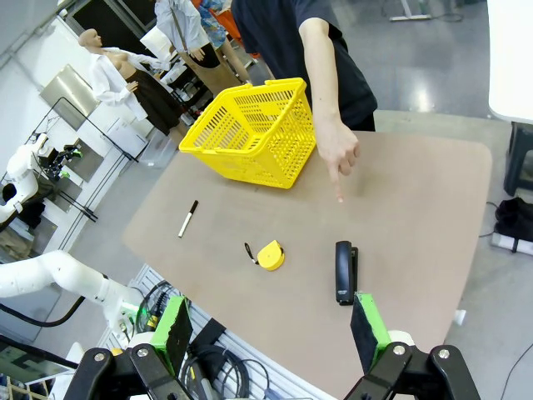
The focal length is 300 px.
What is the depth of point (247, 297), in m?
0.666
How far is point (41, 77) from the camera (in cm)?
310.0
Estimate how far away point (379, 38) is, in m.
2.711
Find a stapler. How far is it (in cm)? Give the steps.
Location: (345, 271)
Opposite edges: (346, 241), (346, 305)
Apparent span = 305 − 241 = 64 px
True span ≈ 12.0 cm
Depth = focal length × true span / apparent span = 300 × 12.0 / 64 = 56.2 cm
